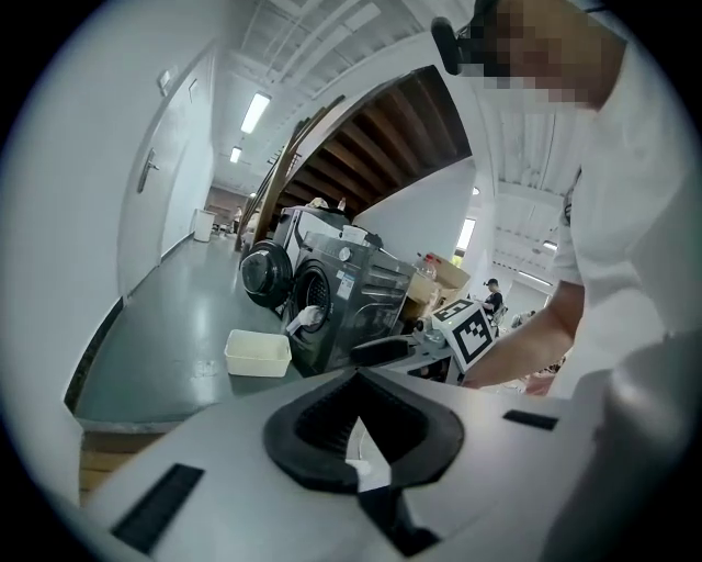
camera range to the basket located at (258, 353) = 95.6 cm
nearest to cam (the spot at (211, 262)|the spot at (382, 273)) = the spot at (382, 273)
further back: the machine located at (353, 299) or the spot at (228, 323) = the spot at (228, 323)
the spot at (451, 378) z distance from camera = 17.3 cm
